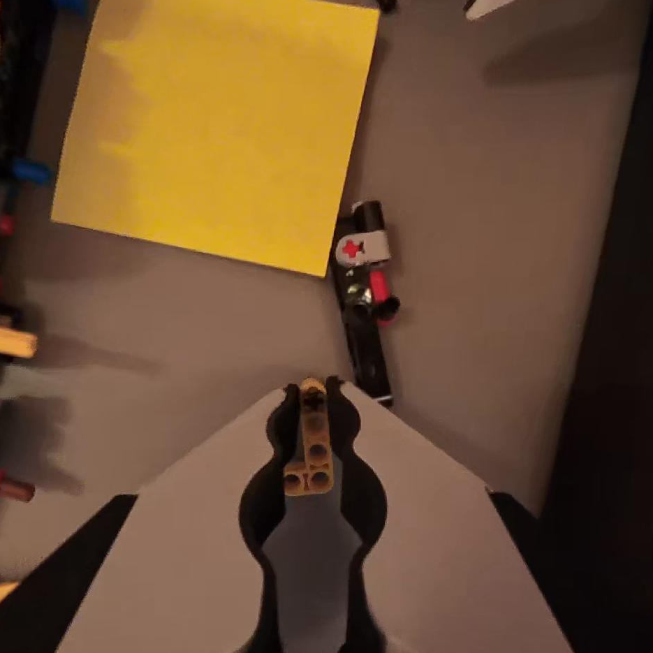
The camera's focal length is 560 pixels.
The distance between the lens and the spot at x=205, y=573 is 7.4cm.
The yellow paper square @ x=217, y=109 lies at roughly 17.5cm from the camera.
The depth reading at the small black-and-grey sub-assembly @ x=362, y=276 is 16.2cm.
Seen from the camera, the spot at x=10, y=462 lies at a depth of 14.7cm.
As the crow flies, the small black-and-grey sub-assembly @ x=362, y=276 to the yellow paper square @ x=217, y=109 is 6.3cm.
